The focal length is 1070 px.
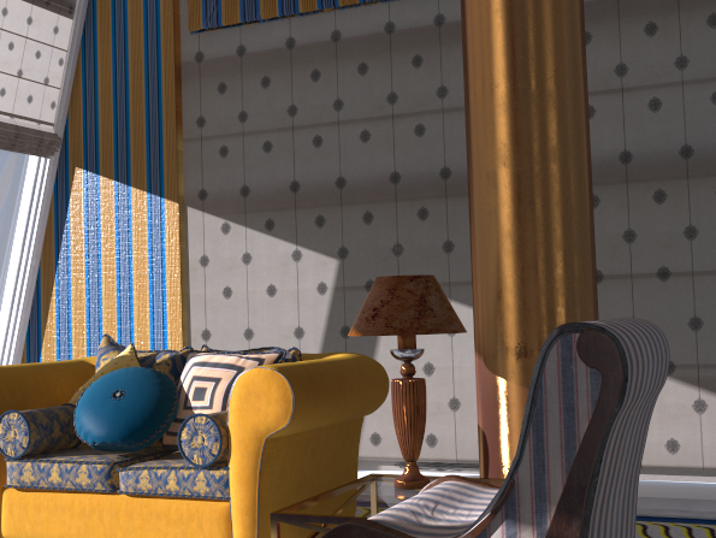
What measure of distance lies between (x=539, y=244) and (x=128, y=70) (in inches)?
151

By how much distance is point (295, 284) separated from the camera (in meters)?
6.56

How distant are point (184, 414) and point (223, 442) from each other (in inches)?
18.2

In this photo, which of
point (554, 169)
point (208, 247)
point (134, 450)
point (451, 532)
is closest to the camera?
point (451, 532)

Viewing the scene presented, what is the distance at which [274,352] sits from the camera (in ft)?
15.9

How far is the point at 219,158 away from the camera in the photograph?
6.79 meters

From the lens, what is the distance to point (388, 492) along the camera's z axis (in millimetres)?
10062

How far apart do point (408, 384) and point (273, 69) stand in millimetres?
3266

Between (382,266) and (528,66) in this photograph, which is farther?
(382,266)

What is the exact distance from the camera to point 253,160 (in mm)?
6699

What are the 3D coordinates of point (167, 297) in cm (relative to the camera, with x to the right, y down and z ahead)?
(-123, 19, 688)

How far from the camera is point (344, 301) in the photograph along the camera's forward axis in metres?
6.43

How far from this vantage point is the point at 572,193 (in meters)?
4.22

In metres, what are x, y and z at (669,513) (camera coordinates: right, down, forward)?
(1.49, 1.17, 5.25)

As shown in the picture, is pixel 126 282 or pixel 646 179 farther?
pixel 126 282

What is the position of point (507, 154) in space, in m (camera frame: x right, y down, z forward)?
(0.58, -0.45, 4.22)

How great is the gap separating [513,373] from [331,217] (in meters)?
2.52

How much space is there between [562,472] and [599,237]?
12.1ft

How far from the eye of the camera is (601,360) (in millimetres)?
2316

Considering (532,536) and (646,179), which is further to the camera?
(646,179)

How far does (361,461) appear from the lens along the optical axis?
254 inches

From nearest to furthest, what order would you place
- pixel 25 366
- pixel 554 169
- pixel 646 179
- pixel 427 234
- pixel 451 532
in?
pixel 451 532 < pixel 554 169 < pixel 25 366 < pixel 646 179 < pixel 427 234

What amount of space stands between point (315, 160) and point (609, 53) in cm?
182
